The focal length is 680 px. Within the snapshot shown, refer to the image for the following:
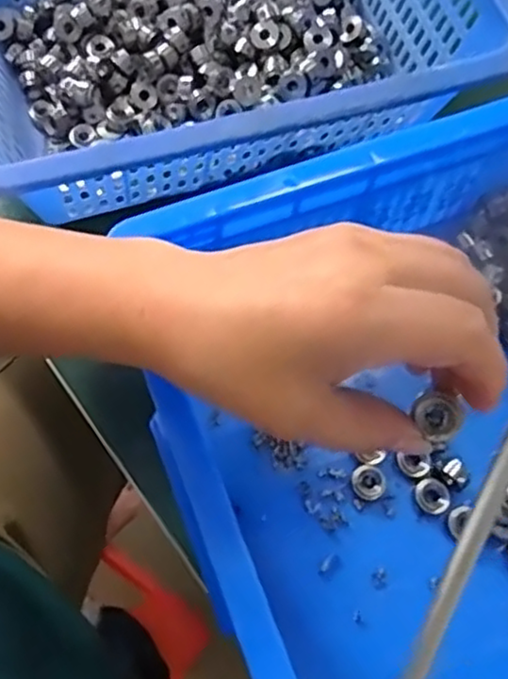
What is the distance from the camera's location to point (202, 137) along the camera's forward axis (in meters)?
0.373

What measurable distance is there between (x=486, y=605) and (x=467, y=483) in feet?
0.217

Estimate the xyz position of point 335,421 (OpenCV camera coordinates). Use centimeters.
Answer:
(2.8, 2.9, 25.3)

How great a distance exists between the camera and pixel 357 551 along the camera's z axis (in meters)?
0.403

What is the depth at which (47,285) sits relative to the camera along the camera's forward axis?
26.4 centimetres

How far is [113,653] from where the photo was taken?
0.630m

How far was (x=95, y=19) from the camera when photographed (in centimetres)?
48.1

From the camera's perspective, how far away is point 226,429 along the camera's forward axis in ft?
1.390

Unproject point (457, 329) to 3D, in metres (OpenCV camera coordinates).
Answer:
(0.065, -0.004, 0.230)

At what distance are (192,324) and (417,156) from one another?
212 millimetres

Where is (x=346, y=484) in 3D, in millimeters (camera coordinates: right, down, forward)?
(52, 85, 417)

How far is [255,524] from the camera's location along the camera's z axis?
16.11 inches

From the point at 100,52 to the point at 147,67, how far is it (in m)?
0.039

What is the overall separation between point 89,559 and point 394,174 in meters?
0.430

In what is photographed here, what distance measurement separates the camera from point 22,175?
13.81 inches

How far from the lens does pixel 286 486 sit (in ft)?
1.361
